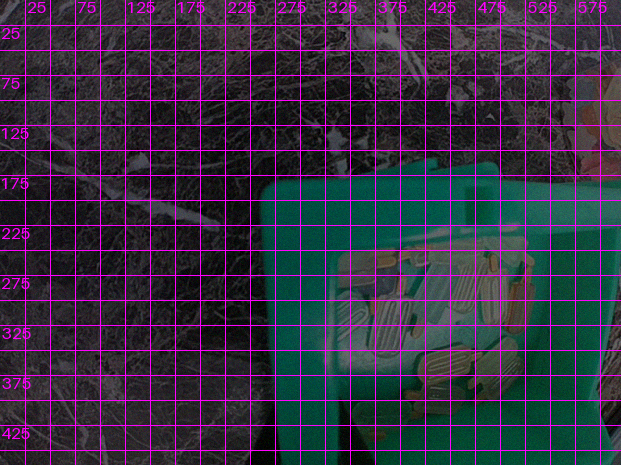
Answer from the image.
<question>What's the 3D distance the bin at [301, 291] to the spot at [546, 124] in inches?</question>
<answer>7.5 in</answer>
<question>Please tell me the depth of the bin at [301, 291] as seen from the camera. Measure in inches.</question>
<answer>1.8 in</answer>
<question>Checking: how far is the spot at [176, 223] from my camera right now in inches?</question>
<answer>4.8 in</answer>
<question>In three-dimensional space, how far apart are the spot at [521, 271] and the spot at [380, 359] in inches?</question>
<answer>3.3 in</answer>
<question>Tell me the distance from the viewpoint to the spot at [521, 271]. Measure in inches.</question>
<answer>5.5 in</answer>
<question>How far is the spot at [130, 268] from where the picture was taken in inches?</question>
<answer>4.8 in</answer>
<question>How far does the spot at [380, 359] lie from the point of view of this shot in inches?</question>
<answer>5.2 in</answer>
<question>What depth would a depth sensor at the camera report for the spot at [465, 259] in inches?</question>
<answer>5.1 in</answer>
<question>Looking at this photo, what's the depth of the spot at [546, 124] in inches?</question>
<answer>6.0 in</answer>
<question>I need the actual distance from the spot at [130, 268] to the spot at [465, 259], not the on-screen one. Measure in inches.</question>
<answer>5.5 in</answer>
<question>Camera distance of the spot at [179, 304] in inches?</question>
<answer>4.9 in</answer>
